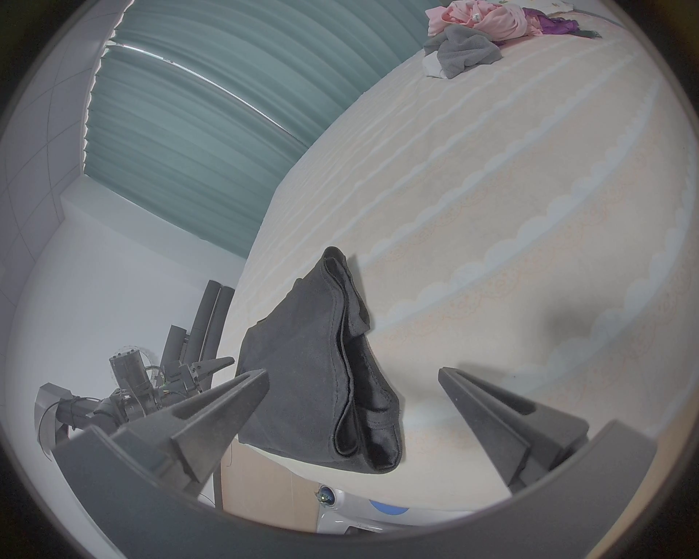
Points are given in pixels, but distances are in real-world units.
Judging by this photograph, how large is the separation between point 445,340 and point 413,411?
5.2 cm

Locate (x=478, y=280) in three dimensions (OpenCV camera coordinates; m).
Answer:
(0.087, 0.001, 0.112)

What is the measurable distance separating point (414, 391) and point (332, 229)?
0.248 m

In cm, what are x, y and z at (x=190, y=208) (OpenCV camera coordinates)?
(-176.2, -78.6, 162.6)

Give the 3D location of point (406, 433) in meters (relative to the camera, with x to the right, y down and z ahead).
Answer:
(0.038, 0.102, 0.101)

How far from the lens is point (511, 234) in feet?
0.340

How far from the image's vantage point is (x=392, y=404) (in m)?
0.113

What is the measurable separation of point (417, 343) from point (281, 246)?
1.406ft

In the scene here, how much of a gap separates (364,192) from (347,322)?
7.88 inches

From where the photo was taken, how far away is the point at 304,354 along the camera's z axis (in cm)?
18.9

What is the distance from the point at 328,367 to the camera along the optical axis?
0.530ft

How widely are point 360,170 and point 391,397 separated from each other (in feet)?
1.130

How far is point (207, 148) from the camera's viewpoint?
1191mm

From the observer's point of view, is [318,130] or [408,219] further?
[318,130]

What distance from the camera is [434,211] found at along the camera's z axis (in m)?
0.162

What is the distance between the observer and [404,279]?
6.19 inches

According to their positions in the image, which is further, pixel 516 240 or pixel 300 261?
pixel 300 261

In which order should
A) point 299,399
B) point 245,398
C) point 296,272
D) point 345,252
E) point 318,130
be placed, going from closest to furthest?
point 245,398 < point 299,399 < point 345,252 < point 296,272 < point 318,130

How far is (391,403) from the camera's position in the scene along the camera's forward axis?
4.49 inches

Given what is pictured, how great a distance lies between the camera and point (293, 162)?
4.727 feet

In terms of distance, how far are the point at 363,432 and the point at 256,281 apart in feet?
1.664

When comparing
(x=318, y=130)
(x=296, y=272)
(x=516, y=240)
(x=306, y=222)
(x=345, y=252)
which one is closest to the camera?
(x=516, y=240)

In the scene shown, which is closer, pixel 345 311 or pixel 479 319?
pixel 479 319
